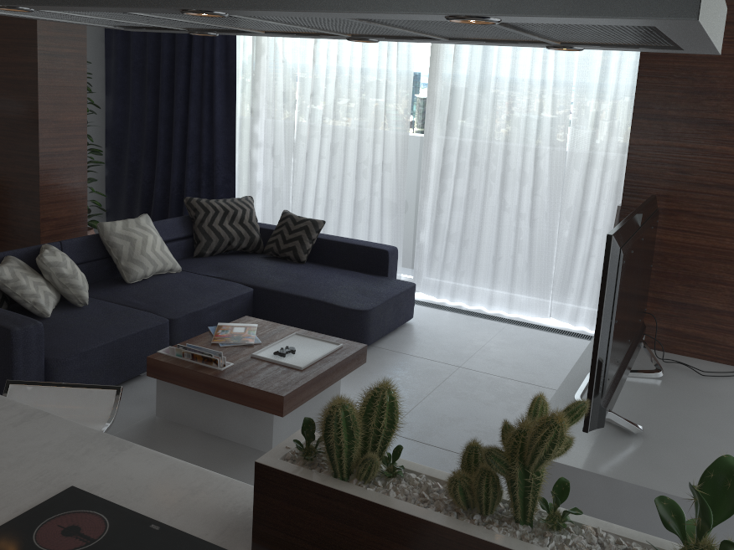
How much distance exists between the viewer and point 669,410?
9.94 ft

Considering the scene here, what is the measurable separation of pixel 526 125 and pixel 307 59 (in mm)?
2030

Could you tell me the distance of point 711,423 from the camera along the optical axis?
2.94 metres

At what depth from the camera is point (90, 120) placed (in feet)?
23.7

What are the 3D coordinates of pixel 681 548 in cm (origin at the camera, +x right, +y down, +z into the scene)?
(53, 46, 127)

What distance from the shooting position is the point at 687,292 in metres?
3.60

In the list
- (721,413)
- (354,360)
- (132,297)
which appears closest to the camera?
(721,413)

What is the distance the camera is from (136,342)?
163 inches

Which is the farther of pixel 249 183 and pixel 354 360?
pixel 249 183

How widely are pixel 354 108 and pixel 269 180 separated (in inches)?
43.1

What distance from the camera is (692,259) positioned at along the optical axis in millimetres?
3554

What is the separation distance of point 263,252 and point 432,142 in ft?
5.24

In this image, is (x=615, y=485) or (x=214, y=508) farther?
(x=615, y=485)

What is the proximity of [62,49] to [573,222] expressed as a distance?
4.07 m

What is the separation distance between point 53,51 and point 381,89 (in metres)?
2.54

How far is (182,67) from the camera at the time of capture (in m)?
6.77

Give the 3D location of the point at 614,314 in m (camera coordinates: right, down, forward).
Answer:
(0.85, 0.13, 2.54)

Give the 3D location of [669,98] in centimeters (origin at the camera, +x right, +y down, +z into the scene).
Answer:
(144, -84, 345)

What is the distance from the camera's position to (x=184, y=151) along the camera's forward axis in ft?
23.1

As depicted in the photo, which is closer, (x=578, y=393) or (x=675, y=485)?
(x=675, y=485)

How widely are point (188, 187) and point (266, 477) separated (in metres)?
5.80

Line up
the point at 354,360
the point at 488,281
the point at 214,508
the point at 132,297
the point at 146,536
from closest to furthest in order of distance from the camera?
the point at 146,536
the point at 214,508
the point at 354,360
the point at 132,297
the point at 488,281

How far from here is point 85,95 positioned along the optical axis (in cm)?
582
